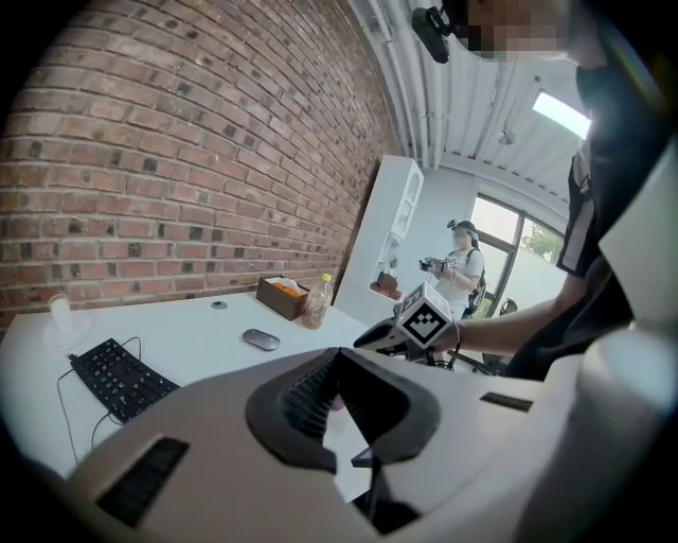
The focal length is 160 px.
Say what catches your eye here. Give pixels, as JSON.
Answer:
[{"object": "black keyboard", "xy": [116, 377]}]

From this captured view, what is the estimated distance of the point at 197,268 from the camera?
1.513 feet

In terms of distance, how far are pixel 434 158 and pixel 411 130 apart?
0.621 metres

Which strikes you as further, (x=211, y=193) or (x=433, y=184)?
(x=433, y=184)

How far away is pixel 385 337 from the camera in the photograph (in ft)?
0.927

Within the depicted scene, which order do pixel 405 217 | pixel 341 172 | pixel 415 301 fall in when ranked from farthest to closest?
pixel 405 217 → pixel 341 172 → pixel 415 301

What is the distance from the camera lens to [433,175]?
202.5 cm

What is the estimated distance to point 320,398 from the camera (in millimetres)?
82

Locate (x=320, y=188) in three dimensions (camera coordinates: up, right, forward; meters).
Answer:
(0.467, -0.099, 0.848)

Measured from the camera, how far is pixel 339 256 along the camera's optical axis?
4.473 ft

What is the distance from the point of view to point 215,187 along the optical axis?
41.7 cm

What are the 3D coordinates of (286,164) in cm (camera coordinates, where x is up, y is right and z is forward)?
(46.1, -22.3, 60.9)

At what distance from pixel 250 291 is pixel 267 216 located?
1.162 feet

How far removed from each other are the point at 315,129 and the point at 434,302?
0.883m

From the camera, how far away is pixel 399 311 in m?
0.284

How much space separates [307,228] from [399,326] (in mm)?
785

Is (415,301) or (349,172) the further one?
(349,172)

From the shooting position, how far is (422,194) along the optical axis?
2128 millimetres
